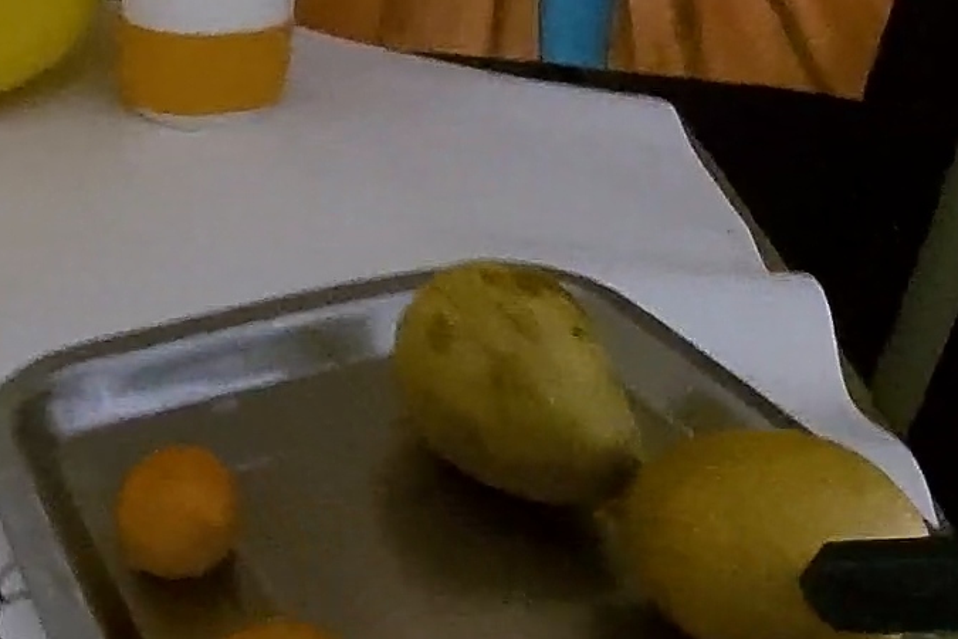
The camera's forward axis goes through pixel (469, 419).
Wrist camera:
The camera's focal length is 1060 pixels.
Q: With axes x right, y down, z forward, give the vector in centimeters that goes from the camera to the speckled yellow-green pear.
A: (1.0, -1.5, 24.5)
Q: What is the position of the large yellow lemon expressed in the camera frame? Axes: x right, y down, z forward. Answer in centimeters.
A: (5.8, 1.9, 20.5)
